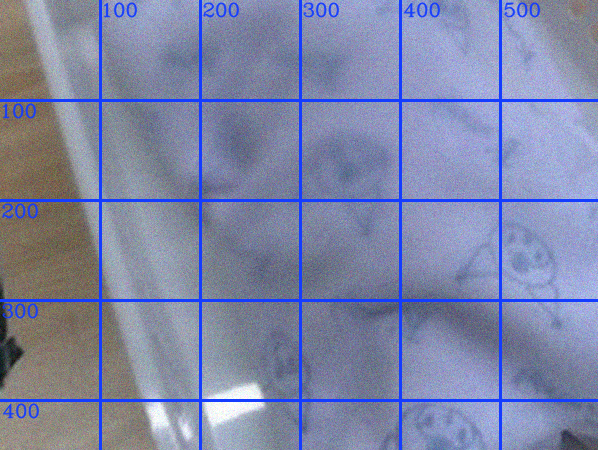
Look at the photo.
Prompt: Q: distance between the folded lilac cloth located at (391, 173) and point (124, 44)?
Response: It comes to 12.2 centimetres.

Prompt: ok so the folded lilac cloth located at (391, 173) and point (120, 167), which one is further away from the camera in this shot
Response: Point (120, 167) lies farther out.

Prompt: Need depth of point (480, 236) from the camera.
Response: It's roughly 18.5 centimetres from the lens.

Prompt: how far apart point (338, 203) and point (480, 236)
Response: roughly 3.8 centimetres

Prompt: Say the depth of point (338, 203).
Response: It's about 19.3 centimetres away.

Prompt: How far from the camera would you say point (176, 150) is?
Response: Close to 24.6 centimetres.

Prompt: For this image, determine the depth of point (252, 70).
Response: About 22.1 centimetres.

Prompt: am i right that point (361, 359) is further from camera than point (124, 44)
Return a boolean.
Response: false

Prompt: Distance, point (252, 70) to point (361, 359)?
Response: Close to 9.3 centimetres.

